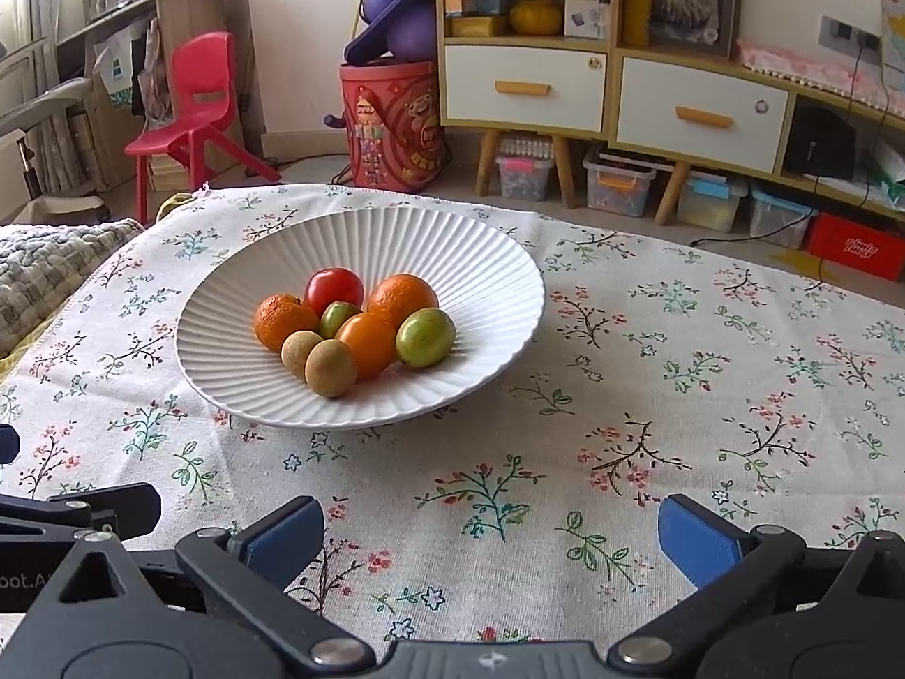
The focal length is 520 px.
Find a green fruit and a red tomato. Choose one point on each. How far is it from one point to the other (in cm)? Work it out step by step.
Green fruit: pixel (426, 337), depth ≈ 25.1 cm
Red tomato: pixel (338, 283), depth ≈ 29.6 cm
Difference across the image ≈ 7.0 cm
Depth difference = 29.6 - 25.1 = 4.5 cm
Distance = √(difference across the image² + depth difference²) = √(7.0² + 4.5²) = 8.3 cm
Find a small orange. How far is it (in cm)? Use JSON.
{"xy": [279, 315], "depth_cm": 25.9}
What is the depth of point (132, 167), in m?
1.559
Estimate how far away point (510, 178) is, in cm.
120.2
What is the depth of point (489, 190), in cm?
124.9
